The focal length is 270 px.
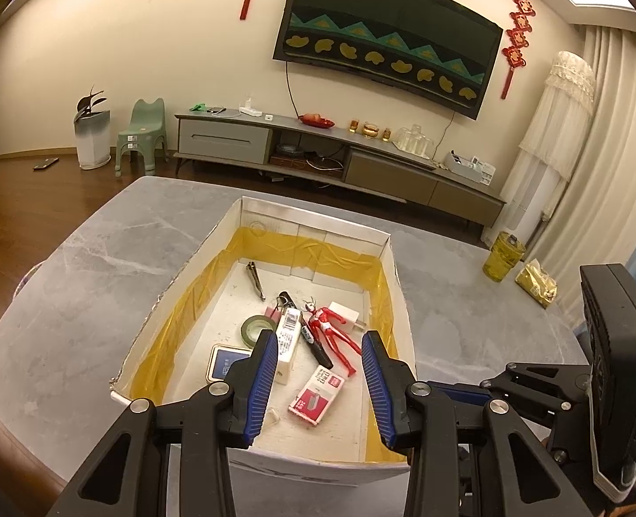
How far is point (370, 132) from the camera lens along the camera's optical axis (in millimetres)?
1687

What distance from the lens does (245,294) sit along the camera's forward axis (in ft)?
1.28

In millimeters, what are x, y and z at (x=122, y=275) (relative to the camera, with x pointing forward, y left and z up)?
(355, 315, -25)

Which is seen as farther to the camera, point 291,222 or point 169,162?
point 169,162

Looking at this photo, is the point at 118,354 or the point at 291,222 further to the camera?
the point at 291,222

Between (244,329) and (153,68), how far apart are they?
2171 millimetres

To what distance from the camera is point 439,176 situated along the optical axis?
1.55 m

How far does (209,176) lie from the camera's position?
5.652 ft

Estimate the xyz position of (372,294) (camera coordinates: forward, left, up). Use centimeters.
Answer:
(39.9, -8.2, -5.3)

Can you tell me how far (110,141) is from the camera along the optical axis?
1.70 metres

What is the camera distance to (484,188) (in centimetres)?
166.5

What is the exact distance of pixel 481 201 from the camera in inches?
62.68

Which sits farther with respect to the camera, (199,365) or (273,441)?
(199,365)

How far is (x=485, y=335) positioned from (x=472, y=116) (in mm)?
1734

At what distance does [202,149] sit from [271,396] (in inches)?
65.14

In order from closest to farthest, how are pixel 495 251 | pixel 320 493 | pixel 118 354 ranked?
pixel 320 493
pixel 118 354
pixel 495 251

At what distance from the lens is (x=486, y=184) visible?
1.76 meters

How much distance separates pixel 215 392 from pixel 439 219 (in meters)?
2.08

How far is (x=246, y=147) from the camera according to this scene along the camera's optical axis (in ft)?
4.97

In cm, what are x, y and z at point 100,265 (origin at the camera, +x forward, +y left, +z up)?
(35.5, 37.4, -0.8)

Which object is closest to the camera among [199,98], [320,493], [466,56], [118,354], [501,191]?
[320,493]

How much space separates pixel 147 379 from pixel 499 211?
2088 mm

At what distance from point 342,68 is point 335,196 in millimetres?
881
